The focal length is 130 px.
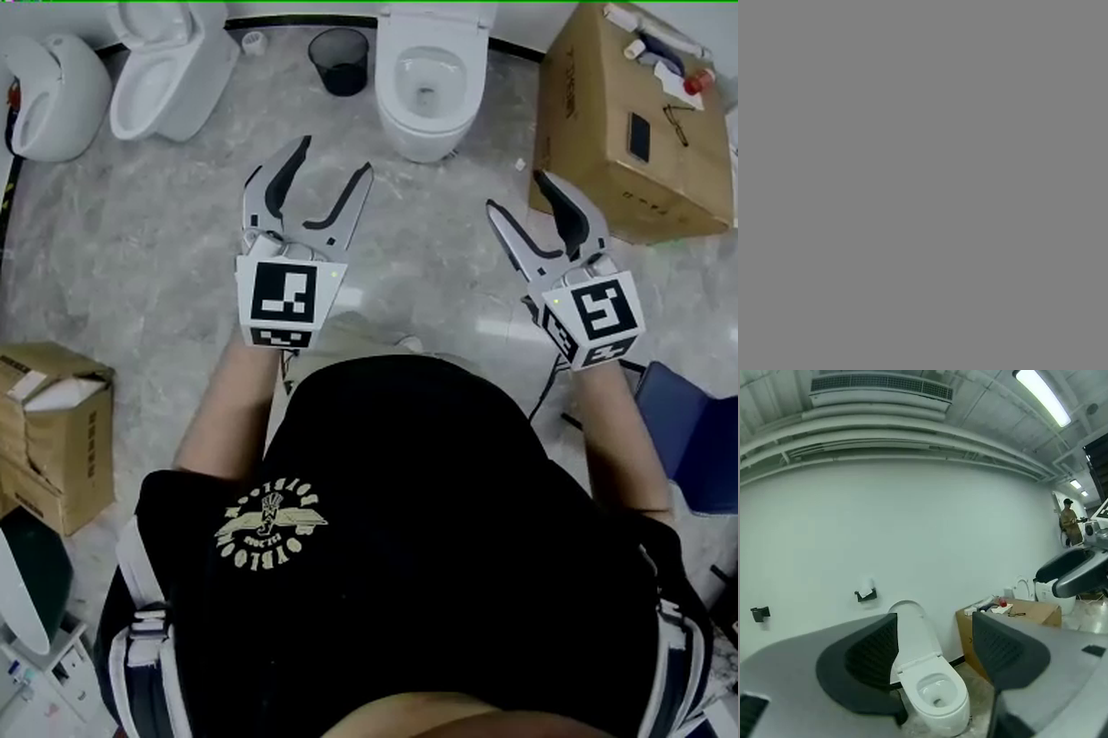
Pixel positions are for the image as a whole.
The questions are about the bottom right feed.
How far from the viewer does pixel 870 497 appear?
130.5 cm

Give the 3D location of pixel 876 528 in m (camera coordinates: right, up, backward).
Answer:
(-0.470, 0.247, -1.284)

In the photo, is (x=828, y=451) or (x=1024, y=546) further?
(x=1024, y=546)

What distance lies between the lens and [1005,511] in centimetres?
190.2

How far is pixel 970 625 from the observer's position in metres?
1.12

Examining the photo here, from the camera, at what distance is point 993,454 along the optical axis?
5.130ft

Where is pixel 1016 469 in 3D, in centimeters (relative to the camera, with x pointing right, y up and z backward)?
(176.4, 164.5, -199.1)

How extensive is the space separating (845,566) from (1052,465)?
14.777 feet

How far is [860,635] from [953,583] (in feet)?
4.75

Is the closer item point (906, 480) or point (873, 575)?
point (873, 575)

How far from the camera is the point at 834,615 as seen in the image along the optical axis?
106.6cm

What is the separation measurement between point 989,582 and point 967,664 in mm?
1042

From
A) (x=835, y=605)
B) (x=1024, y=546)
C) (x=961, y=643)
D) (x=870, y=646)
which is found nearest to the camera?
(x=870, y=646)

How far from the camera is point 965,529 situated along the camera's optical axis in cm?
159.0

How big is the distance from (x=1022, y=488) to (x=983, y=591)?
7.754 feet

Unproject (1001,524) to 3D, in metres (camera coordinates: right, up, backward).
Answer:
(1.162, 0.452, -1.815)

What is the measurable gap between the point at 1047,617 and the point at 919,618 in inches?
39.97

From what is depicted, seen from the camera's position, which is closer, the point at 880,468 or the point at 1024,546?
the point at 880,468

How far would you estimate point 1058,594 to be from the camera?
0.400ft

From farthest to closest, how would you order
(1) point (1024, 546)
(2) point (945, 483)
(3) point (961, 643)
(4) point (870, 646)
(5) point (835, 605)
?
(1) point (1024, 546), (2) point (945, 483), (3) point (961, 643), (5) point (835, 605), (4) point (870, 646)

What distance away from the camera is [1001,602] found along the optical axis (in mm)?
1213

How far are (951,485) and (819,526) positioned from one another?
157.8 cm

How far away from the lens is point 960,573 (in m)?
1.48
